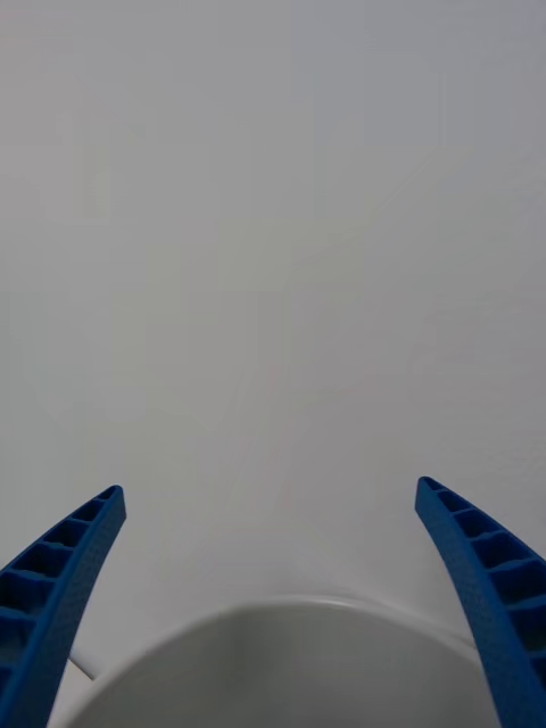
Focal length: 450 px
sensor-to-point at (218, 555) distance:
27.2 cm
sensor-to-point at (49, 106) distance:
28.3 cm
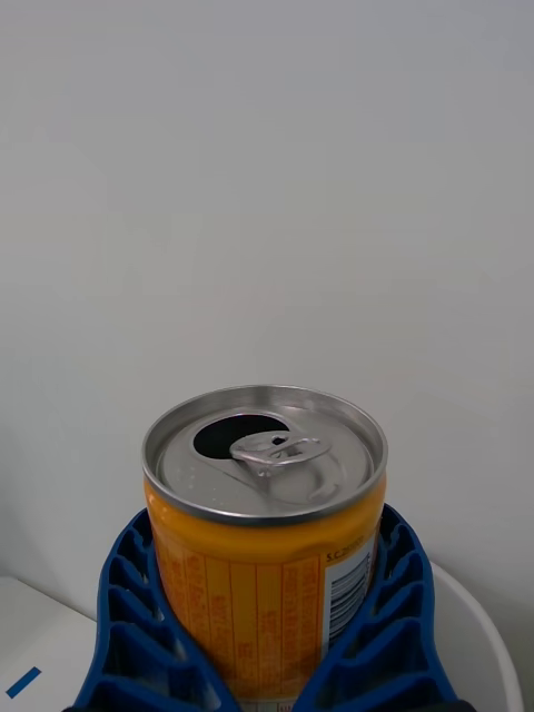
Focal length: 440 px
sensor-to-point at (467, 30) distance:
19.4 cm
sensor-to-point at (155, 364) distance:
36.2 cm
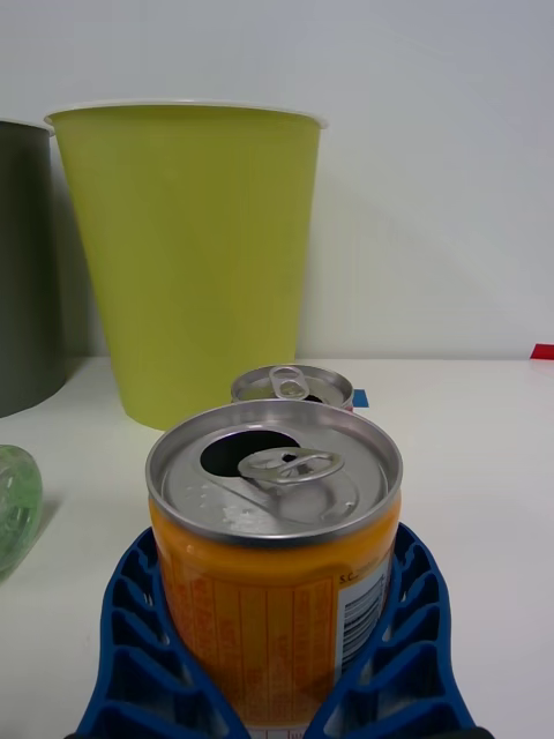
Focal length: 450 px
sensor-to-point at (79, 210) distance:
31.8 cm
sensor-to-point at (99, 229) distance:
30.7 cm
